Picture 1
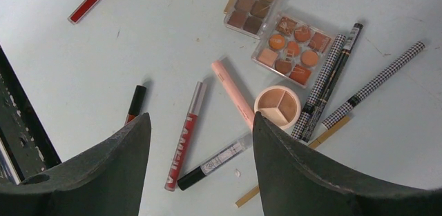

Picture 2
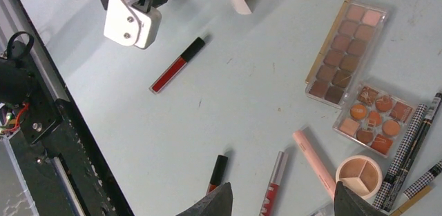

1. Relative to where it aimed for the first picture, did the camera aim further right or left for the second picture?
left
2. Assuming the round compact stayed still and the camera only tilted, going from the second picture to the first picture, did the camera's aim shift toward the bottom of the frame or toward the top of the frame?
toward the bottom of the frame
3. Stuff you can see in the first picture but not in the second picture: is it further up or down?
down
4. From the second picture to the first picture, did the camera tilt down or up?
down
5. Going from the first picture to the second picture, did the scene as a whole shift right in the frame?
yes
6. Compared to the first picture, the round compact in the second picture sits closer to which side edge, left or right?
right
